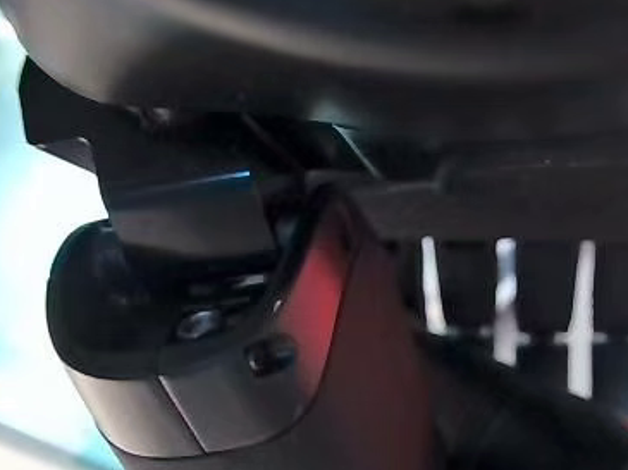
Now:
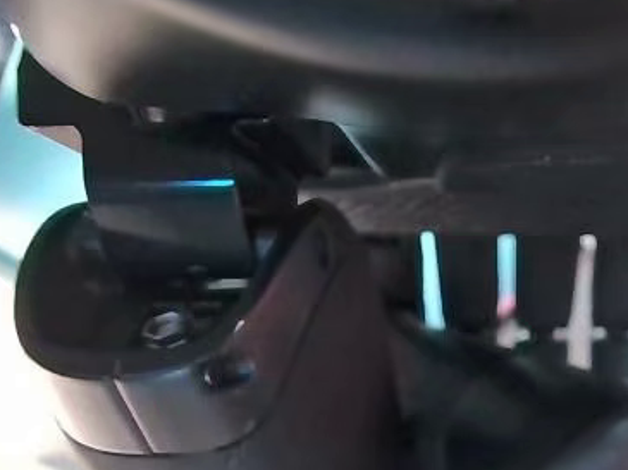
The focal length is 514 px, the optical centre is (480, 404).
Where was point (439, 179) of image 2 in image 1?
on the gripper
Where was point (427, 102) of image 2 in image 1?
on the gripper
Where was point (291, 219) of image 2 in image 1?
on the gripper
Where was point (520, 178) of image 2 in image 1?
on the gripper
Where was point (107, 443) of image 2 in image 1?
on the gripper
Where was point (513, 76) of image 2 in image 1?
on the gripper
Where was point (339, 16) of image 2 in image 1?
on the gripper
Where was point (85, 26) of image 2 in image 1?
on the gripper
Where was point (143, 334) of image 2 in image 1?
on the gripper
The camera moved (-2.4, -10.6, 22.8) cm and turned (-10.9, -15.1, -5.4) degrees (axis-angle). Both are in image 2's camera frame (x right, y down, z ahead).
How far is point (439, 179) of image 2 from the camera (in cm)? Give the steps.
In image 1: it moves with the camera, so can't triangulate
Depth by eye ≈ 6.4 cm
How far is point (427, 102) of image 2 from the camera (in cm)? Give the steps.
In image 1: it moves with the camera, so can't triangulate
Depth by eye ≈ 4.8 cm
